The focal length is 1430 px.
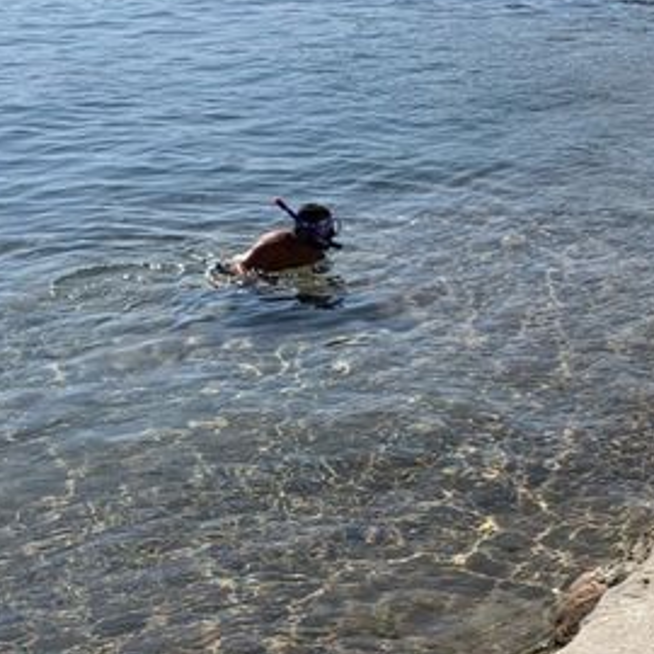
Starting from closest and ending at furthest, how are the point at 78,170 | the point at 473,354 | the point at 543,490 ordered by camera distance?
the point at 543,490 < the point at 473,354 < the point at 78,170

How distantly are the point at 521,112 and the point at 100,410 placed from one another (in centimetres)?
1072

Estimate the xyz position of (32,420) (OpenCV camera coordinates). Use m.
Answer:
(-2.06, 0.65, 9.89)

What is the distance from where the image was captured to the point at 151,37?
27853 mm

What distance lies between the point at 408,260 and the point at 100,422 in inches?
166

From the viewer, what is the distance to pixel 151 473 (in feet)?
29.6

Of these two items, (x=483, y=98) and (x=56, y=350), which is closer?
(x=56, y=350)

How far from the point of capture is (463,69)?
2288 centimetres

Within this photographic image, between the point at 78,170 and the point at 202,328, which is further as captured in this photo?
the point at 78,170

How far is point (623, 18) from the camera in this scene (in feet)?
87.2

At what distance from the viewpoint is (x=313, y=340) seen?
36.6 ft

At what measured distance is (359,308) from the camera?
1178 centimetres

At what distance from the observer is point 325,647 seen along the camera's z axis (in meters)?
6.91

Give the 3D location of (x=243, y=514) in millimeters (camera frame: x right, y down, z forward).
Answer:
(-495, 1112, 8397)

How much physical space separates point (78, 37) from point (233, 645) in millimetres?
23037

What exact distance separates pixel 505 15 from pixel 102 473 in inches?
823

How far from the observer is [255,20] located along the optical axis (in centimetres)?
2966

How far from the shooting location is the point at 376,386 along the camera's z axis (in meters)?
10.2

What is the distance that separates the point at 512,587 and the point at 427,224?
286 inches

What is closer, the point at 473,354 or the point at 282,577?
the point at 282,577

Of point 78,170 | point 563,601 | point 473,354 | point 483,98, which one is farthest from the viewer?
point 483,98

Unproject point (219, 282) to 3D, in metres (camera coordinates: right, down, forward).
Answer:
(-0.96, -0.39, 12.67)

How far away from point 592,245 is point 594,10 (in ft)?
51.5
